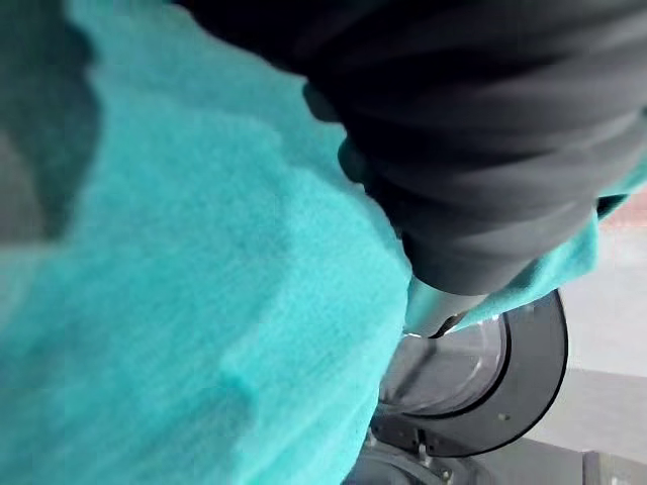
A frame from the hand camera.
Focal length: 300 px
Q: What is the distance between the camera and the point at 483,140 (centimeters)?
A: 6.1
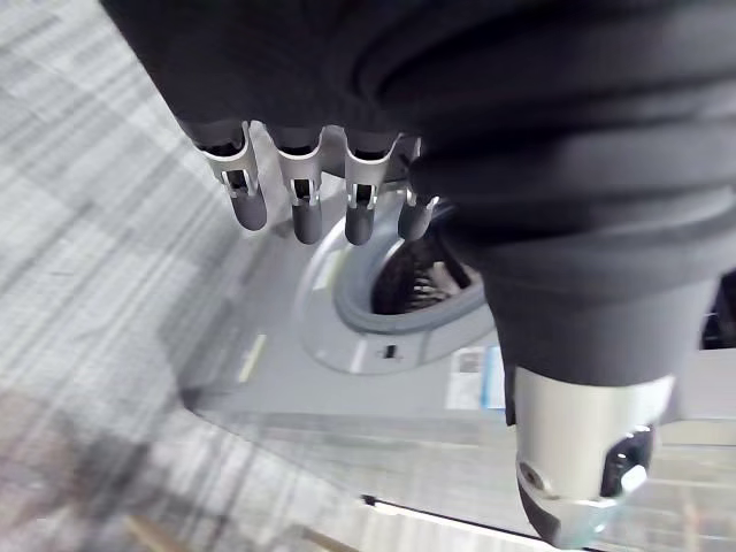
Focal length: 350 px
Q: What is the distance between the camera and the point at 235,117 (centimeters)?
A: 8.7
